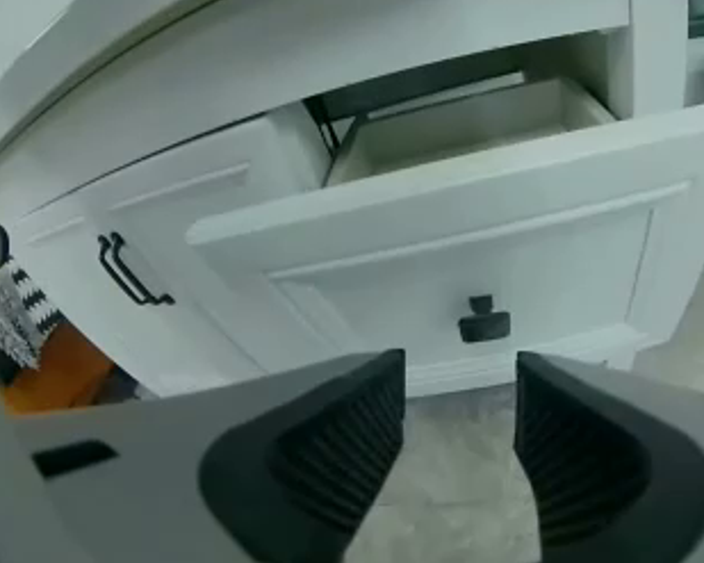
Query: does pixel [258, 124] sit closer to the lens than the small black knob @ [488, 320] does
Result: No.
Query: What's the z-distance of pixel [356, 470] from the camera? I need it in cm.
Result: 9.4 cm.
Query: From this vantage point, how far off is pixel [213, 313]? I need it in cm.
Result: 50.3 cm.
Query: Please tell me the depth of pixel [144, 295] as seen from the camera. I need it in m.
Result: 0.462 m.
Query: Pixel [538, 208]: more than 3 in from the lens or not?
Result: Yes.
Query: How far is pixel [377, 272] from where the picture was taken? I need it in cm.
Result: 18.3 cm.
